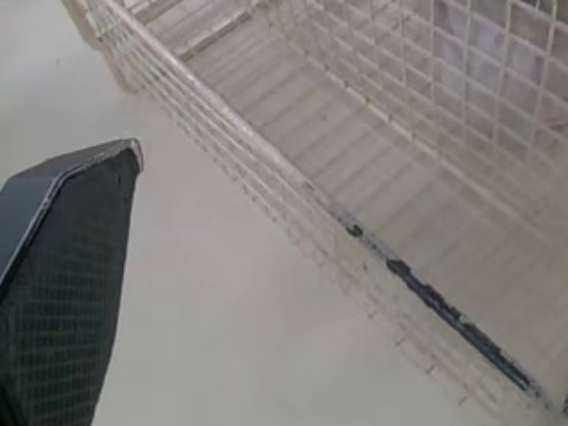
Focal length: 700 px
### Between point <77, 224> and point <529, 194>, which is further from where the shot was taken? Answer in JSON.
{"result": "point <529, 194>"}

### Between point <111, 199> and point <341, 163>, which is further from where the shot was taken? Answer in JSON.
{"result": "point <341, 163>"}

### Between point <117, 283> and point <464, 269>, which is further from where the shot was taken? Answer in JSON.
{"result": "point <464, 269>"}

